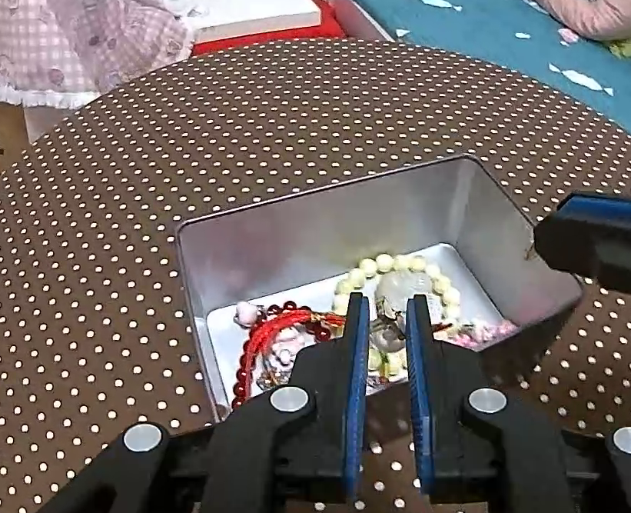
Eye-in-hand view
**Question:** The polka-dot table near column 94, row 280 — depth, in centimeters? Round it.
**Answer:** 26 cm

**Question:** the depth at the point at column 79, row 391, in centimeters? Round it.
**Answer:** 21 cm

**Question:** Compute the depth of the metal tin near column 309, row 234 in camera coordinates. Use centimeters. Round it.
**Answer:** 21 cm

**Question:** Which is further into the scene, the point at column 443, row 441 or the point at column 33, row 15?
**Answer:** the point at column 33, row 15

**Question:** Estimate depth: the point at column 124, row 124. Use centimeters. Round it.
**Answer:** 36 cm

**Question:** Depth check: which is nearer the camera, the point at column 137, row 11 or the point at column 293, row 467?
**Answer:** the point at column 293, row 467

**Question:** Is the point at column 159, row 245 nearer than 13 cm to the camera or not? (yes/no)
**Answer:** no

